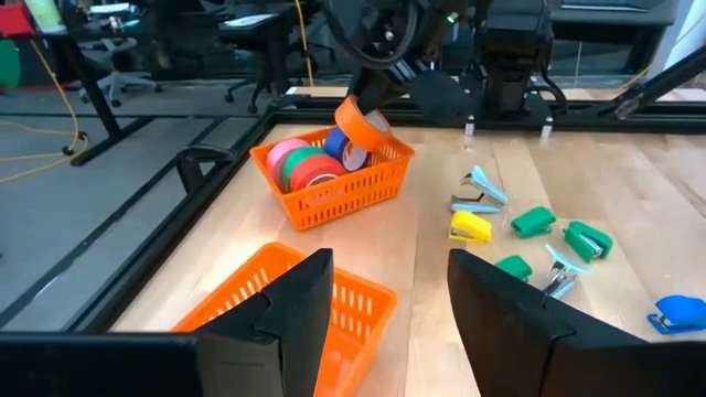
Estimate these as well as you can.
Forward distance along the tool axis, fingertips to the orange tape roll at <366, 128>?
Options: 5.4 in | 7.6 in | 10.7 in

10.7 in

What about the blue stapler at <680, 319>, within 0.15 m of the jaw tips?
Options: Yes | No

No

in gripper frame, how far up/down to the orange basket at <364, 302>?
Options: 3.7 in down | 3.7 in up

3.7 in down

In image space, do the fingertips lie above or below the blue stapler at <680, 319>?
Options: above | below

above

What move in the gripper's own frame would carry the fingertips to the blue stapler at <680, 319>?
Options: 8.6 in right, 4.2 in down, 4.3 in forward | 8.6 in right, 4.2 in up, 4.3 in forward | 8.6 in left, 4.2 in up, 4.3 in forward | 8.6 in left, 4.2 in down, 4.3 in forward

8.6 in right, 4.2 in down, 4.3 in forward

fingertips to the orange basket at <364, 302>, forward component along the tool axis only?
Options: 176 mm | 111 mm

111 mm

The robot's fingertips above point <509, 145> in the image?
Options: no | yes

no

